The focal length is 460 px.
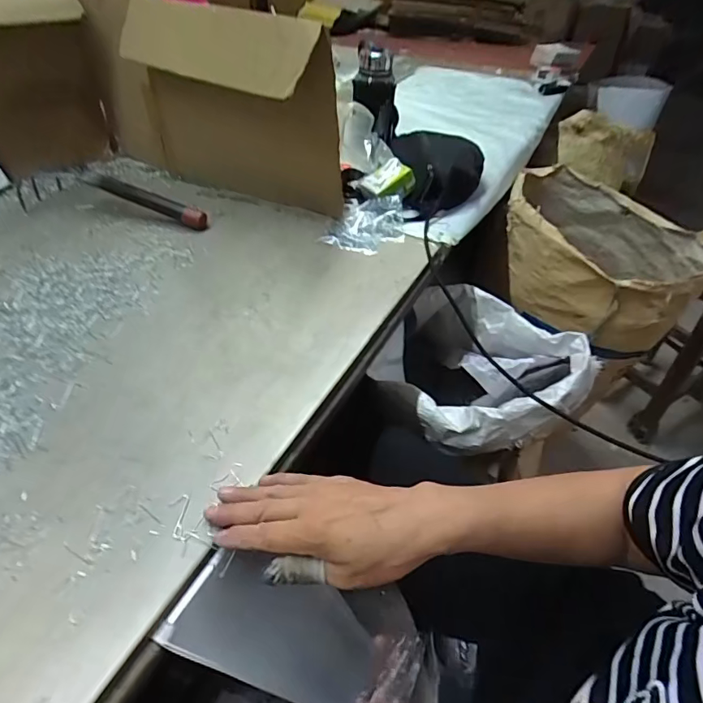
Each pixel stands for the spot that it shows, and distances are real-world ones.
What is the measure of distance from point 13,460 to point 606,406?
5.092ft

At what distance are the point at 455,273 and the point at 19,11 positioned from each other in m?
0.844

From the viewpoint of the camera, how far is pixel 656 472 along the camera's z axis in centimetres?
35.7

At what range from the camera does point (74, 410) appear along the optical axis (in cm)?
44.6

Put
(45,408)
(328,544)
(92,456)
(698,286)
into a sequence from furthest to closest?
(698,286), (45,408), (92,456), (328,544)

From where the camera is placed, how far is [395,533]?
0.312 metres

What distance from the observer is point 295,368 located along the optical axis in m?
0.497

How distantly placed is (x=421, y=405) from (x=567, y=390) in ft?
0.616

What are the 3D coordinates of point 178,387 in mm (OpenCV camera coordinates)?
(-175, 37, 470)

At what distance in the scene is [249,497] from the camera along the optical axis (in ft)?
1.178

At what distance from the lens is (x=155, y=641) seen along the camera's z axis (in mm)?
313

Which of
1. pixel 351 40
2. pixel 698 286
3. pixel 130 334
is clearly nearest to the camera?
pixel 130 334

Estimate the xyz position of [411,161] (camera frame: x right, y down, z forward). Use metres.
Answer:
(0.097, -0.309, 0.753)

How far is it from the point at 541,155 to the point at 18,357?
139.5 centimetres

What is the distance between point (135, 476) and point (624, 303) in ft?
2.643

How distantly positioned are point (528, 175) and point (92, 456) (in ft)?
3.252

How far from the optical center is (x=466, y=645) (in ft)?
1.426

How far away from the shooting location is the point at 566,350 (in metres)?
0.662

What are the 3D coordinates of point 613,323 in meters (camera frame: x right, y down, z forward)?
(0.473, -0.051, 0.838)

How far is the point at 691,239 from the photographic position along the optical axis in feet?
2.891

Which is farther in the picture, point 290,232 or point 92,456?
point 290,232

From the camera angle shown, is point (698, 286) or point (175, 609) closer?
point (175, 609)

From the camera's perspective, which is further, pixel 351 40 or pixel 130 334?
pixel 351 40
